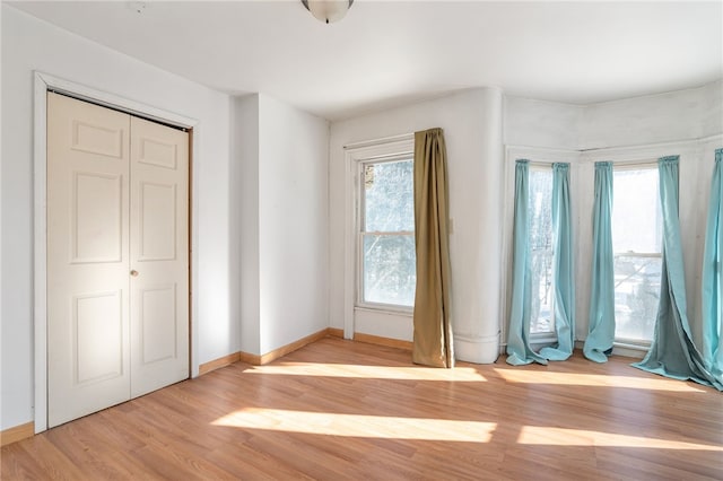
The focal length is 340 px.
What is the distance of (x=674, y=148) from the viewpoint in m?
3.26

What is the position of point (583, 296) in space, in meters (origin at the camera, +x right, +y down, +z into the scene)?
(2.41, 0.61, 3.68)

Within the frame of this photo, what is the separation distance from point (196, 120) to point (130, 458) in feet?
8.49

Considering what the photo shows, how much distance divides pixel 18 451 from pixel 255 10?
2955mm

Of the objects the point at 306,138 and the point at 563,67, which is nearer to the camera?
the point at 563,67

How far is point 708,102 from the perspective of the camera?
10.2 feet

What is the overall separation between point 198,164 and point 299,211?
1.16 metres

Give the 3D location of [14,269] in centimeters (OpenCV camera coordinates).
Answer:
(-211, 17, 206)

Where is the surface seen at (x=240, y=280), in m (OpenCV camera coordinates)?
(-1.24, 0.41, 3.46)

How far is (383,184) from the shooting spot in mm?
4055

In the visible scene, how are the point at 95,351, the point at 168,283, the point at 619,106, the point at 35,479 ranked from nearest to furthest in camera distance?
the point at 35,479 → the point at 95,351 → the point at 168,283 → the point at 619,106

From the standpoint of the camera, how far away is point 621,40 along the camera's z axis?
7.88ft

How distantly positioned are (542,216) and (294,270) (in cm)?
278

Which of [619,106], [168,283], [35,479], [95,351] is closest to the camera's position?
[35,479]

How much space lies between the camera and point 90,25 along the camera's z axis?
86.9 inches

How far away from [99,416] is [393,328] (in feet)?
8.84

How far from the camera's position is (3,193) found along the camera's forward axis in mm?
2010

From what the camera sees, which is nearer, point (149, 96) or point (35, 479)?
point (35, 479)

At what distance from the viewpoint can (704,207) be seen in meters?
3.13

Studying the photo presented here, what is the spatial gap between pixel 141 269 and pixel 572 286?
13.4ft

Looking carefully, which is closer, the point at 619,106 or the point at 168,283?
the point at 168,283

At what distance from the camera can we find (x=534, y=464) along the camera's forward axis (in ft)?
6.16

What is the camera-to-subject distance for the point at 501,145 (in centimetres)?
344
